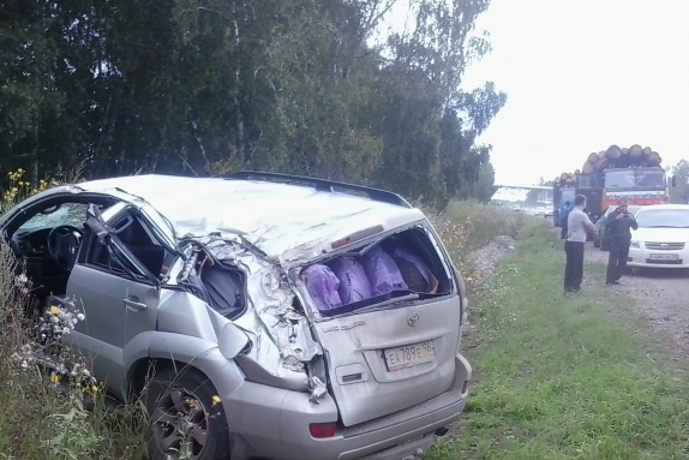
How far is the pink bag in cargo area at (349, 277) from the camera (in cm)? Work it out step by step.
Opposite edges: (344, 256), (358, 301)
Physical span ≈ 27.9 cm
Span in pixels = sqrt((358 - 344)^2 + (301 - 256)^2) = 47 px
Focal length ≈ 850 px
Distance from the camera = focal length * physical span / span in pixels = 850 * 27.9 / 47 = 504.6 cm
